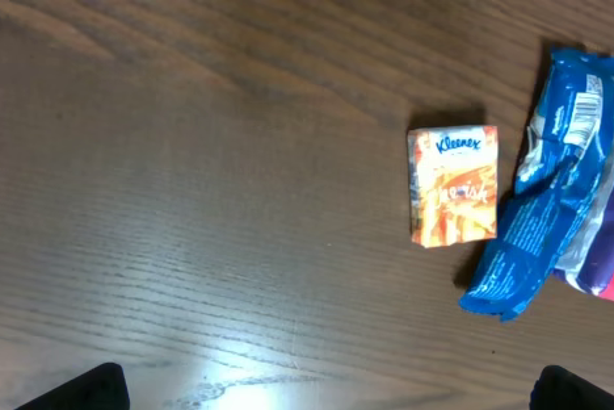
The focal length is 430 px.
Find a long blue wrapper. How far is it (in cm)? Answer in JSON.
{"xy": [573, 122], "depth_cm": 26.8}
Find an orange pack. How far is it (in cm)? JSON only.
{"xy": [453, 151], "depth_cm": 25.9}
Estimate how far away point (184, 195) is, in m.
0.265
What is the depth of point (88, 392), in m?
0.083
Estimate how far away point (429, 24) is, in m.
0.271
